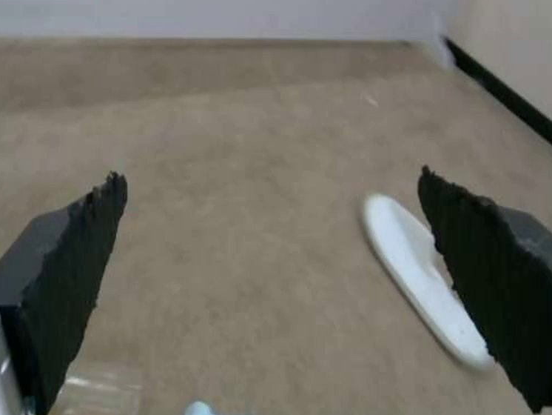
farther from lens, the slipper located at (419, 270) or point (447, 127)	point (447, 127)
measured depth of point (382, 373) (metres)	0.500
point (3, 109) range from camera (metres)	0.511
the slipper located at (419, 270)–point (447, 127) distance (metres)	0.580
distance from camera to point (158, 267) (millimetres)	461
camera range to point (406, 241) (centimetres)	63.2
